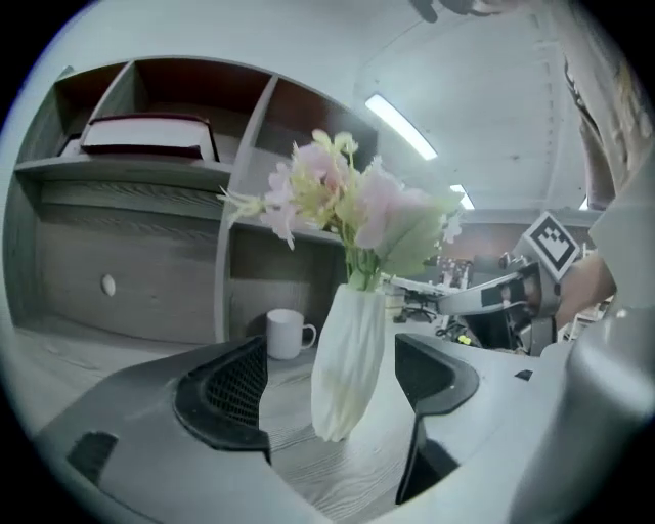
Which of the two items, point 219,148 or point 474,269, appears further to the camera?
point 474,269

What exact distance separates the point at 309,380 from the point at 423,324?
289.6 cm

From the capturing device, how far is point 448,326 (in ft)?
4.980

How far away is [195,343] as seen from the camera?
0.263 m

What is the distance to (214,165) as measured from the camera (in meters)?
0.162

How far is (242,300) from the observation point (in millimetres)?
316

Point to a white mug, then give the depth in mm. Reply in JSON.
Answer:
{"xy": [287, 333], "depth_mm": 306}

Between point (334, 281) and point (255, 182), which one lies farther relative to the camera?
point (334, 281)

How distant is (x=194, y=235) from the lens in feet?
0.832

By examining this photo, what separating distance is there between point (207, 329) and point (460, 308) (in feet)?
1.528

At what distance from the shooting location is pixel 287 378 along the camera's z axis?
10.30 inches

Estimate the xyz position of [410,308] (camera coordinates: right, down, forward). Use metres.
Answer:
(1.702, 0.997, 2.991)

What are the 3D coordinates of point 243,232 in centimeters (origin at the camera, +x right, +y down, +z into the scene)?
(-19.1, -6.3, 30.7)

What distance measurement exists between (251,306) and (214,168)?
28.6 cm

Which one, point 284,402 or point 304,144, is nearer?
point 284,402

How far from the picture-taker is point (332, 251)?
427mm

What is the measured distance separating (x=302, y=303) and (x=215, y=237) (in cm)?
26.0

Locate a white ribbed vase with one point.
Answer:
[348,361]

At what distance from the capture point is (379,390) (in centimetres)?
25.7
